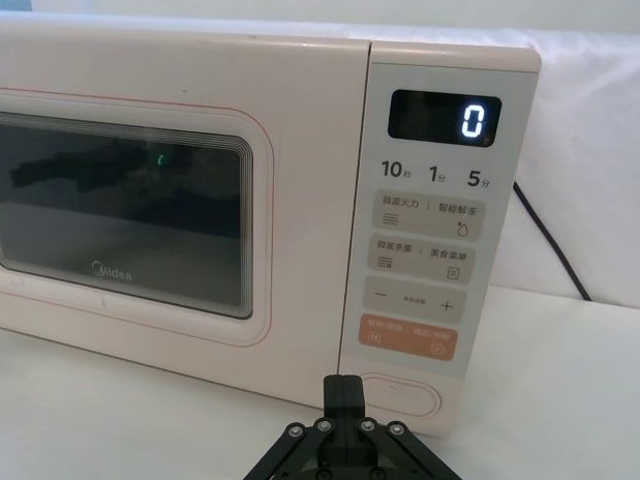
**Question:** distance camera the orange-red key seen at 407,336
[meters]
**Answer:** The orange-red key seen at 407,336 sits about 0.253 meters away.

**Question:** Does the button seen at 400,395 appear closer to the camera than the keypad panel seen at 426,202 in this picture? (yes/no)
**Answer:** no

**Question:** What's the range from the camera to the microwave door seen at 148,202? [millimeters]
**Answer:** It's roughly 279 millimeters from the lens.

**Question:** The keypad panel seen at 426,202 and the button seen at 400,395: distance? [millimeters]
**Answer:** Looks like 134 millimeters.

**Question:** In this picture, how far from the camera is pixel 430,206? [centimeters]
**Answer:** Approximately 22.2 centimeters.

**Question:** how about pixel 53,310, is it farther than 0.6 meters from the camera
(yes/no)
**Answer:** no

